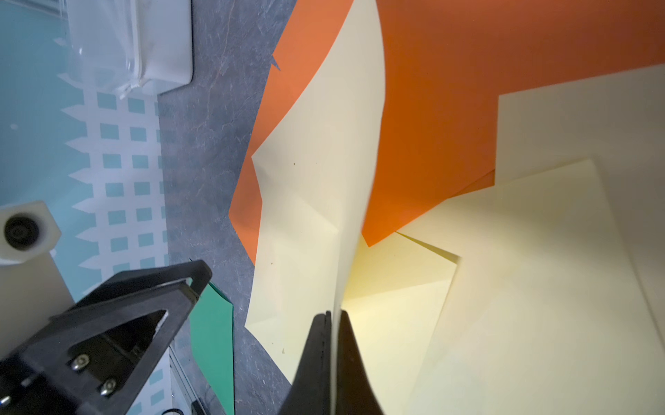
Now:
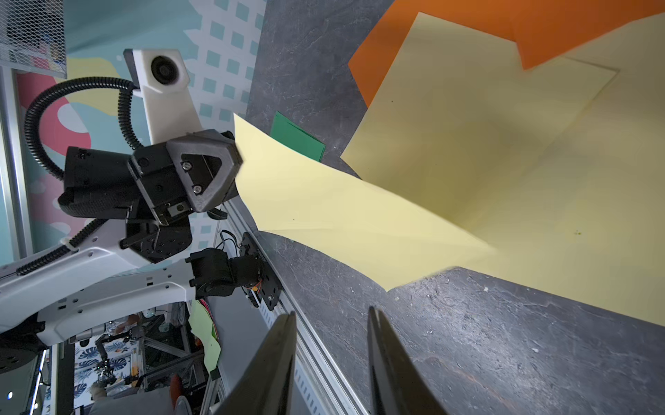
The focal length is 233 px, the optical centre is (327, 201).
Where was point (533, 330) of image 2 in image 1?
out of view
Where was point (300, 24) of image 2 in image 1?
[187, 171]
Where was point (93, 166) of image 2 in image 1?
moved
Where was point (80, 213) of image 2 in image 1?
moved
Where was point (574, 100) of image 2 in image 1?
[429, 290]
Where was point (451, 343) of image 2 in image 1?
out of view
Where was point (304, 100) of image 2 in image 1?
[206, 250]
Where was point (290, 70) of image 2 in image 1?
[190, 216]
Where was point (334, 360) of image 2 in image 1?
out of view
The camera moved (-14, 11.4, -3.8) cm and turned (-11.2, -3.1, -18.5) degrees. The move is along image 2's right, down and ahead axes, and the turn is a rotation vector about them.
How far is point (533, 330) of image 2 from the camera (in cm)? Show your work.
Match in image 1: out of view, so can't triangulate
Estimated depth ≈ 19.8 cm
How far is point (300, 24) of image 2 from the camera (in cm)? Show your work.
Match in image 1: (187, 171)
Lens distortion: small, but non-square pixels can throw off triangulation
Estimated depth ≈ 45.3 cm
